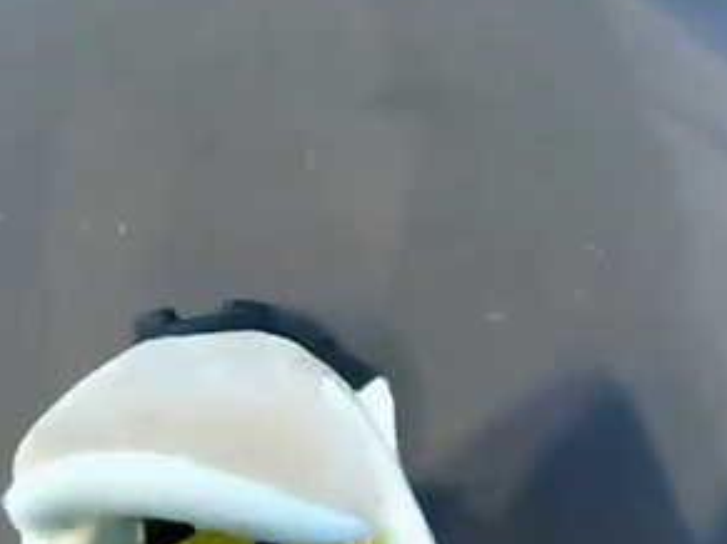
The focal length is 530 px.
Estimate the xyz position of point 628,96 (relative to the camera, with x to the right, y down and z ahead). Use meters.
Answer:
(0.128, -0.083, 0.218)

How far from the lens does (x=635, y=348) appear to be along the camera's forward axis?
7.35 inches

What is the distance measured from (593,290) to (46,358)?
0.205 meters

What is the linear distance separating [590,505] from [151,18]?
26.9cm

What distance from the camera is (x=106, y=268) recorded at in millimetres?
174

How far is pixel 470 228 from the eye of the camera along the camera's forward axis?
0.191m

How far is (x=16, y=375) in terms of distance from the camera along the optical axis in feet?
0.524

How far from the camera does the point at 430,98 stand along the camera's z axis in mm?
205

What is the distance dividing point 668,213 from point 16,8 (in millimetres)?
325

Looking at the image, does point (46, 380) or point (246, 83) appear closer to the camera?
point (46, 380)

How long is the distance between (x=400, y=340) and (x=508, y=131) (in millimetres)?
96

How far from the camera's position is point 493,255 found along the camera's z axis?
0.190m

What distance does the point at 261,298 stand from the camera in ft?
0.581

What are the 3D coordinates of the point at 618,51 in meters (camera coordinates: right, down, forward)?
(0.131, -0.109, 0.226)

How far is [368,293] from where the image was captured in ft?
0.595

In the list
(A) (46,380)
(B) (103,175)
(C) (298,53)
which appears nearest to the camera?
(A) (46,380)

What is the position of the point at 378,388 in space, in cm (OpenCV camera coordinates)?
(0.5, 3.7, 16.6)

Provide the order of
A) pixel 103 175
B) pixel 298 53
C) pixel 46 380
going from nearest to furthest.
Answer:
pixel 46 380
pixel 103 175
pixel 298 53

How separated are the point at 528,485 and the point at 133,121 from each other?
0.664ft

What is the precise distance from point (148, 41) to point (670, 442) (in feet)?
0.898

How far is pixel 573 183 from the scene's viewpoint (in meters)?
0.202

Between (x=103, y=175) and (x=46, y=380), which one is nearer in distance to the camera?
(x=46, y=380)

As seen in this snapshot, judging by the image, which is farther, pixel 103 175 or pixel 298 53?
pixel 298 53
